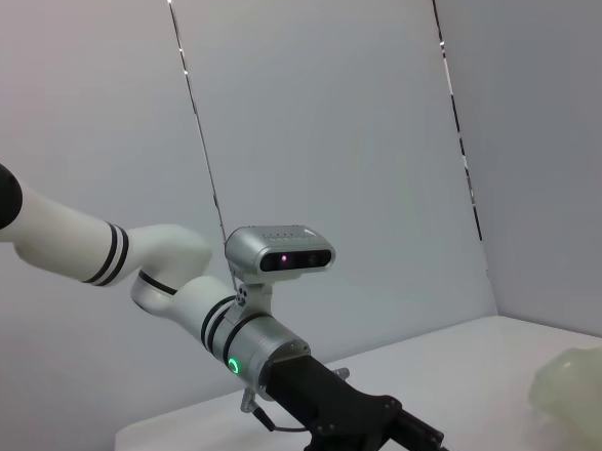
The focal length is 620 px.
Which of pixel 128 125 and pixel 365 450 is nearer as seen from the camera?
pixel 365 450

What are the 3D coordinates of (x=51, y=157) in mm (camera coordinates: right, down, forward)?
(-336, -92, 852)

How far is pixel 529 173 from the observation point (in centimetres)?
84.6

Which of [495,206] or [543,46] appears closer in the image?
[543,46]

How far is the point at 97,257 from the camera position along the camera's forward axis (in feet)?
1.794

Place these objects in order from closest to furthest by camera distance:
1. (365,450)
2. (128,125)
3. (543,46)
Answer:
(365,450) < (543,46) < (128,125)

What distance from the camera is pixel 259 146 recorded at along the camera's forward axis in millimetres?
920

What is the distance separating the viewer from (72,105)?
0.858 metres

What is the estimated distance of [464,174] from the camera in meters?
0.999

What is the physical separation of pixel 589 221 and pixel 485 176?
0.217m

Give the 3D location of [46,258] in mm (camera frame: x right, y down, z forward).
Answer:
(-211, 28, 525)

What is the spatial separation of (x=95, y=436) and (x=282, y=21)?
2.122ft

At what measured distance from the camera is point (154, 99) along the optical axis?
34.77 inches

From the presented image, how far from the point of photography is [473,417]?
623mm

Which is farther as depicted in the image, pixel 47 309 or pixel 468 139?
pixel 468 139

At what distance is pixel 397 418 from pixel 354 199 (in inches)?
21.17

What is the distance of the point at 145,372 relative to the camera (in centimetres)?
87.8

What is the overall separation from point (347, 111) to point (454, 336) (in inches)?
14.90

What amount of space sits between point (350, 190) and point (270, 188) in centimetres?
12.6

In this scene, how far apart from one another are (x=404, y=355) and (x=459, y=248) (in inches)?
8.43

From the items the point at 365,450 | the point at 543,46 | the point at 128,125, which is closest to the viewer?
the point at 365,450

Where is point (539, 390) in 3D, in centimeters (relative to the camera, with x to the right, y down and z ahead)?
(20.2, 13.9, 52.7)

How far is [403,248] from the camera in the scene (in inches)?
38.40
